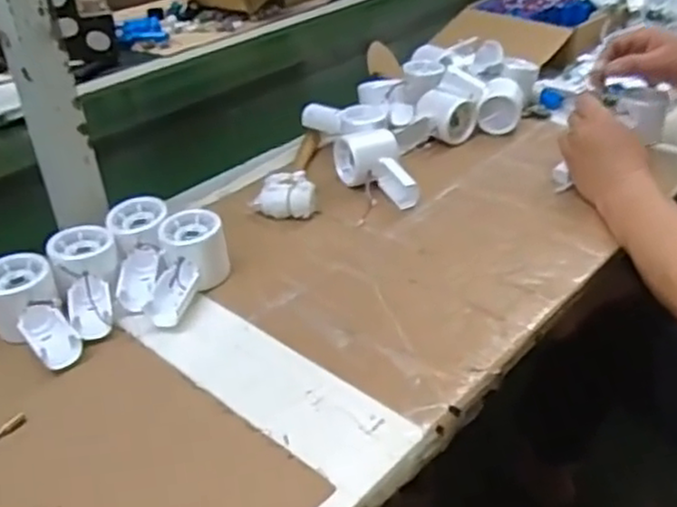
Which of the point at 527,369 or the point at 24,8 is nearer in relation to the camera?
the point at 24,8

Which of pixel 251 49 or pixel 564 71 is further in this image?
pixel 251 49

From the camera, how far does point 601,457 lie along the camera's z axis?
1.256 m

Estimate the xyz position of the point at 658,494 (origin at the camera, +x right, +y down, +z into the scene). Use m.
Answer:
(0.549, 0.414, 1.232)

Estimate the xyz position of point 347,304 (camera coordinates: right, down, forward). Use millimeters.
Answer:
(8, 47, 651)

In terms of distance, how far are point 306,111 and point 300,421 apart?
492mm

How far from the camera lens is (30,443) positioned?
53.0 centimetres

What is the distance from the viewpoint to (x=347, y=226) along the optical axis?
0.758 m

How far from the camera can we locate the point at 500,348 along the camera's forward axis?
0.592 meters

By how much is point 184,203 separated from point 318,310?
264 millimetres

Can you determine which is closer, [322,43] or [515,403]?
[515,403]

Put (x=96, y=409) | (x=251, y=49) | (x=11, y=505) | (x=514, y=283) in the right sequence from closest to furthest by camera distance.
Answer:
(x=11, y=505)
(x=96, y=409)
(x=514, y=283)
(x=251, y=49)

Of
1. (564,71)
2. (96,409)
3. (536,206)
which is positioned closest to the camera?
(96,409)

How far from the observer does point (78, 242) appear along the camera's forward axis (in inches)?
26.35

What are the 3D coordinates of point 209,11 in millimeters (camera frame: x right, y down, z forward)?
(-272, -512, 1504)

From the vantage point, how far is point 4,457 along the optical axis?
0.516 meters

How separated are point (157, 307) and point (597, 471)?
3.117 ft

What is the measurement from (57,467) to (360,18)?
58.00 inches

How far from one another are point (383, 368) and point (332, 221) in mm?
231

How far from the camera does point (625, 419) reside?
1236 millimetres

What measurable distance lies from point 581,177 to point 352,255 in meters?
0.277

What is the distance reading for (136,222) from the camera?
0.693 metres

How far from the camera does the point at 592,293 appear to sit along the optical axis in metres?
0.940
